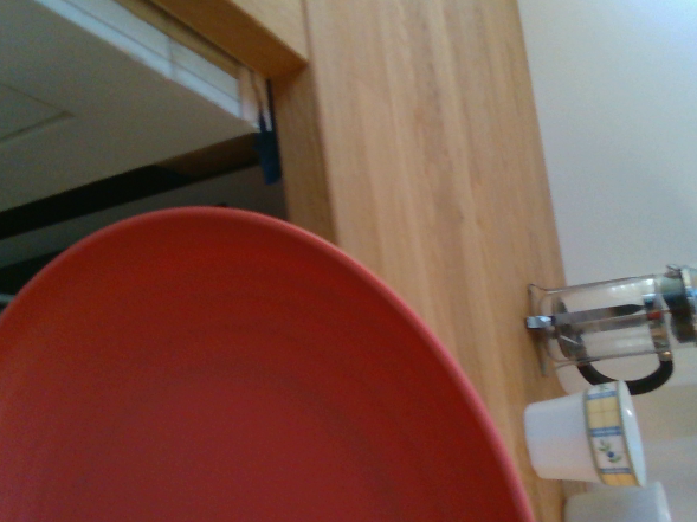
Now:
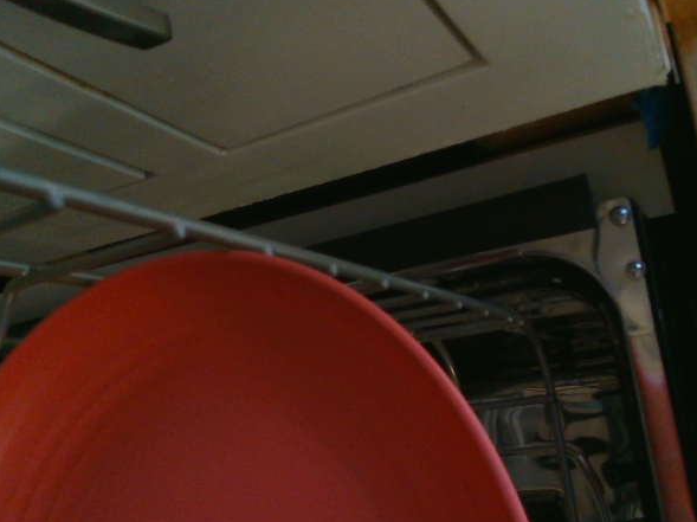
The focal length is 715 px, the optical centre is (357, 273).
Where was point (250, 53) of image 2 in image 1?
out of view
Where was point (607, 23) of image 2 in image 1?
[157, 88]
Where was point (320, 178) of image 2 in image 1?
[10, 200]
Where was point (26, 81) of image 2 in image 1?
out of view
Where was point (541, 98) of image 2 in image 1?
[158, 141]
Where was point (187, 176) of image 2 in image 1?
out of view
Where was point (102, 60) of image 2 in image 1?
out of view
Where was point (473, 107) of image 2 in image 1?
[101, 146]
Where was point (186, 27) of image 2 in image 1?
out of view
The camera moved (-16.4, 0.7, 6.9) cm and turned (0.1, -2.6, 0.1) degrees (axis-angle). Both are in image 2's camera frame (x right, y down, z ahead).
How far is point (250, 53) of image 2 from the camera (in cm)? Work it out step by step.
In image 1: out of view, so can't triangulate
Depth by eye ≈ 24.4 cm
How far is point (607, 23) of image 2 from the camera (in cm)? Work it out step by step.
In image 1: (157, 88)
Lens distortion: small
Corrected for the turn = (157, 88) rotated by (-0.1, 2.6, -0.1) degrees = (191, 92)
Parallax in x = 191 - 607 = -416 px
Pixels from centre = 191 - 357 = -166 px
Depth = (focal length * move right - pixels from centre * move ahead) / parallax = (715 * (-16.4) - (-166) * 6.9) / (-416) = (-11726 - (-1145.4)) / (-416) = -10580.6 / (-416) = 25.4 cm
